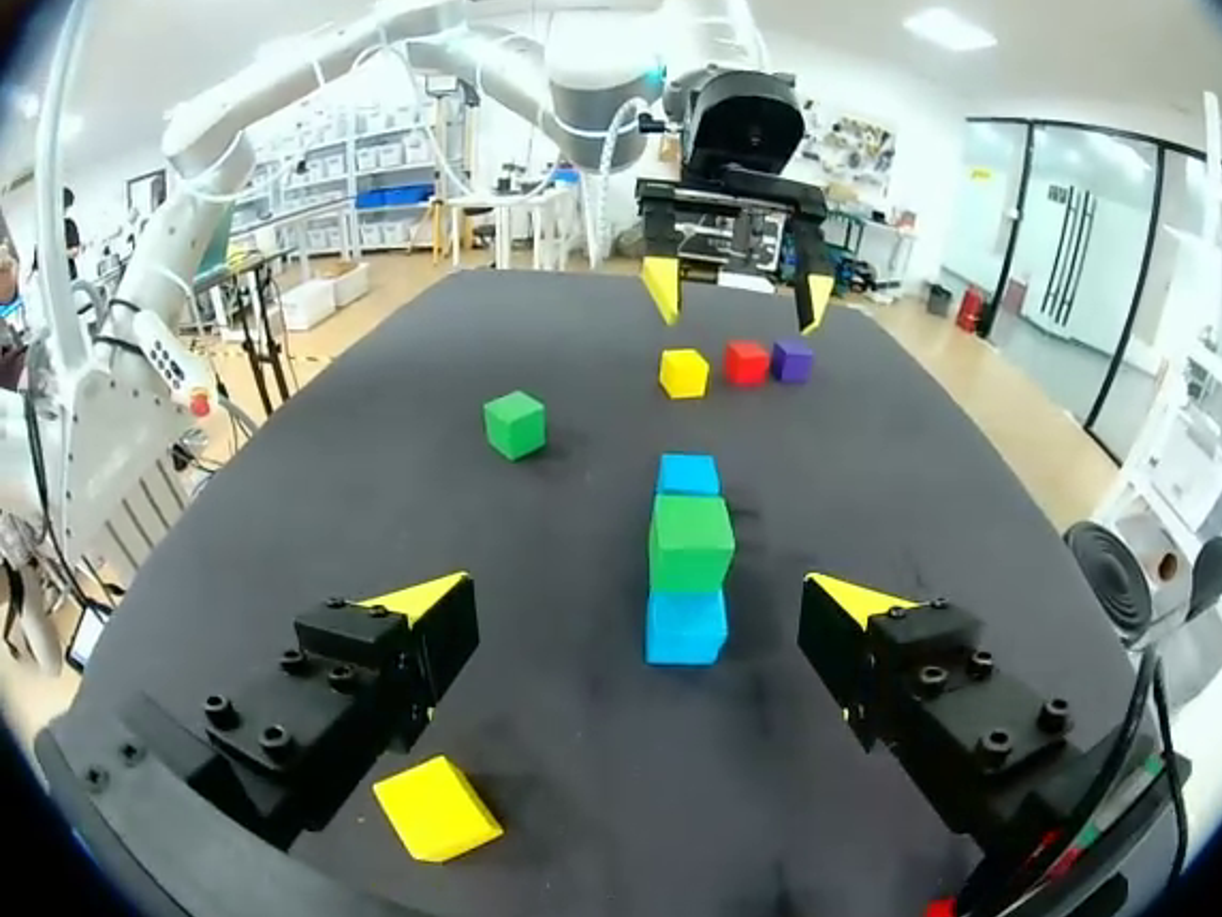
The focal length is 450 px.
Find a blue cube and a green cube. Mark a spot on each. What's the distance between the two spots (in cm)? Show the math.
Blue cube: at (686, 471), depth: about 24.9 cm
Green cube: at (691, 524), depth: about 17.3 cm
Difference across the image: about 1.3 cm
Depth difference = 24.9 - 17.3 = 7.6 cm
Straight-line distance = sqrt(difference across the image^2 + depth difference^2) = sqrt(1.3^2 + 7.6^2) = 7.7 cm
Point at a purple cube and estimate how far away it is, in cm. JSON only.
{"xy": [791, 362], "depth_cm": 41.7}
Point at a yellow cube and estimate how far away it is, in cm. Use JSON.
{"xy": [680, 364], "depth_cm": 36.9}
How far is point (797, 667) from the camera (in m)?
0.179
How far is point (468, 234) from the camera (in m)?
3.642
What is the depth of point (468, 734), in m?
0.137
